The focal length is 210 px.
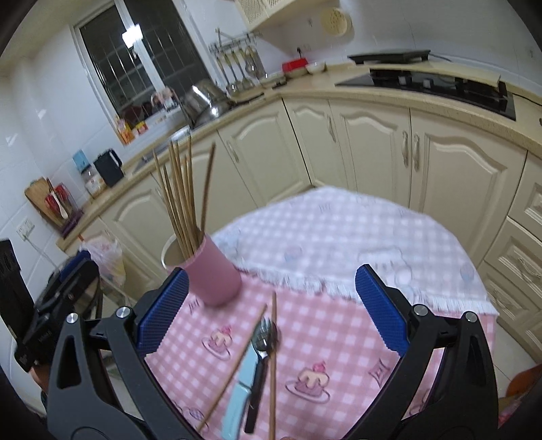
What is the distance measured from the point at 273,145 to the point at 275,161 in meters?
0.107

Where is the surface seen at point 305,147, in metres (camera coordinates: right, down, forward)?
(0.203, -0.382, 1.271)

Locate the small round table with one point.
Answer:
(339, 217)

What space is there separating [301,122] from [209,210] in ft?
2.477

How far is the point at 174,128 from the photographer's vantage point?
141.7 centimetres

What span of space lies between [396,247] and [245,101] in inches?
45.14

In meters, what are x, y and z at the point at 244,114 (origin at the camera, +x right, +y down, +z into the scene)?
(-0.159, -0.522, 1.077)

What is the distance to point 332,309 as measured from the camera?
0.239 metres

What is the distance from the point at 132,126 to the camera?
130.5 centimetres

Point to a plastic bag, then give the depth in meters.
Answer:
[105, 254], 0.879 meters

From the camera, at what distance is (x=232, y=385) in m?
0.195

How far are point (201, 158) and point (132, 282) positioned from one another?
1001mm

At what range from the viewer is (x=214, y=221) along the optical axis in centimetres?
128.6

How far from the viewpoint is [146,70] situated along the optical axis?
113.9cm

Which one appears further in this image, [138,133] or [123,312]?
[138,133]

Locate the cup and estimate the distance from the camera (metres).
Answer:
(212, 274), 0.270 metres

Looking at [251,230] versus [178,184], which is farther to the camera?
[251,230]

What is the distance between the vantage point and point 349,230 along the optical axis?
0.319 m

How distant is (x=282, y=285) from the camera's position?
29.3 cm

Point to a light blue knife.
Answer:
[242,389]

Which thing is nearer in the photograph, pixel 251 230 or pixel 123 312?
pixel 123 312
